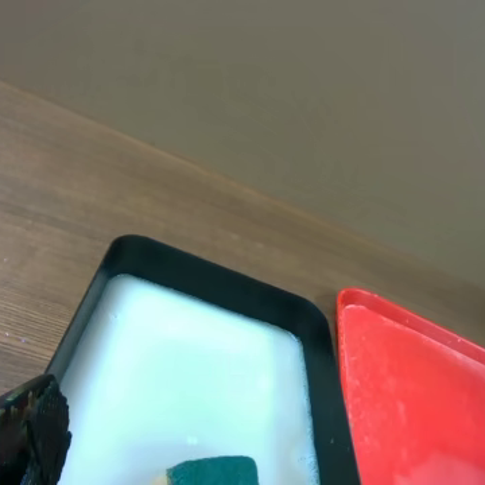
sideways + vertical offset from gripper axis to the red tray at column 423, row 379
The in-plane displacement from the gripper axis to the red tray at column 423, row 379 amounts to 0.140 m right and 0.247 m down.
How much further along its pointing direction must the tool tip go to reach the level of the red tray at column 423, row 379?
Projected onto the approach axis, the distance from the fingertips to the red tray at column 423, row 379 comes to 0.267 m.
